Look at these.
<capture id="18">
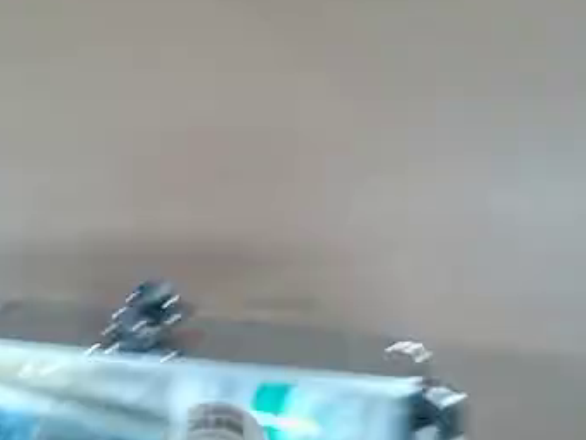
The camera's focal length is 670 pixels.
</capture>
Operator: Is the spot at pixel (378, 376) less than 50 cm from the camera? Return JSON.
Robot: {"result": true}
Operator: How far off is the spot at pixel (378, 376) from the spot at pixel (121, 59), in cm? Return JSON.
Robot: {"result_cm": 23}
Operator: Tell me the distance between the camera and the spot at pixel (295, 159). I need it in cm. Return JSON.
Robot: {"result_cm": 36}
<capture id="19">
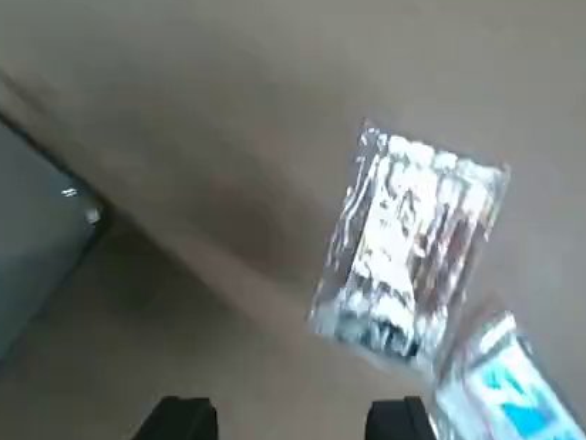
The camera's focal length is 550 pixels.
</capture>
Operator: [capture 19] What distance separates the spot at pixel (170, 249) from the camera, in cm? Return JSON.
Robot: {"result_cm": 28}
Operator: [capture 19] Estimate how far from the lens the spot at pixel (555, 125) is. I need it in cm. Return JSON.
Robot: {"result_cm": 25}
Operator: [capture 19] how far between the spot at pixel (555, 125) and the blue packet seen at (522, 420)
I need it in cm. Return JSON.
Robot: {"result_cm": 15}
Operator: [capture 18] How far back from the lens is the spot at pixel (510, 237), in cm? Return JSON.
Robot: {"result_cm": 35}
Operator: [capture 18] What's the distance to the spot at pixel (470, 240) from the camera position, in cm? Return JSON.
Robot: {"result_cm": 36}
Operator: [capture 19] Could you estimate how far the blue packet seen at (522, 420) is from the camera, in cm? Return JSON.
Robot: {"result_cm": 28}
